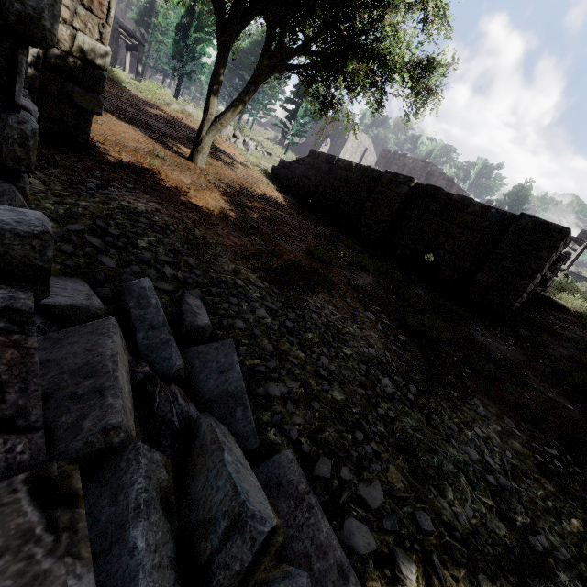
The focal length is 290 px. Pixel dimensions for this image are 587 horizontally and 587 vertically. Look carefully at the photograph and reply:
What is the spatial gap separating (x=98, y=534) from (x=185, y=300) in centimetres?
265

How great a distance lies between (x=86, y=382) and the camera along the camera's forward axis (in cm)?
151

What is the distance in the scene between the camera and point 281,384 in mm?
3213

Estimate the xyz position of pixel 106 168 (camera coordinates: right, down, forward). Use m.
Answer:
(-3.79, -2.54, 5.96)

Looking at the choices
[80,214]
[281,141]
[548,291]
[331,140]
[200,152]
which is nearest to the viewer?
[80,214]

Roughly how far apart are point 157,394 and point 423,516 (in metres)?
2.42

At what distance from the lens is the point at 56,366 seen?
163 centimetres

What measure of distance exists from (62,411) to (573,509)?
16.9 feet

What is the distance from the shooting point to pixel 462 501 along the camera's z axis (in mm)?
2889

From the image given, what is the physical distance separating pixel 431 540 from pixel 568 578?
3.77 ft

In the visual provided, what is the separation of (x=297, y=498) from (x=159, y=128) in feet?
42.2

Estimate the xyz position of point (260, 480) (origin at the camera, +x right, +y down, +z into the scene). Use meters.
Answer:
(-0.24, 1.37, 2.16)

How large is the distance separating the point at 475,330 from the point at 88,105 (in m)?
10.2

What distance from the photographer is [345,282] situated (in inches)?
278

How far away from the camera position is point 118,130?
28.8ft

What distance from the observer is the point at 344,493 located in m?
2.35

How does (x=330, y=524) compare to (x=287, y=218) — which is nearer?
(x=330, y=524)

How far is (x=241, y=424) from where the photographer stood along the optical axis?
7.79 feet

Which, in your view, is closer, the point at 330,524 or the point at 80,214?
the point at 330,524

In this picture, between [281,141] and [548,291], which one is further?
[281,141]

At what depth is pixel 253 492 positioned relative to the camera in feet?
4.59

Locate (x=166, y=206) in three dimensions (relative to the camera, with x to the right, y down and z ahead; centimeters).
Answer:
(-247, -168, 570)

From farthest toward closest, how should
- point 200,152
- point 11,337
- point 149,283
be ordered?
point 200,152 → point 149,283 → point 11,337
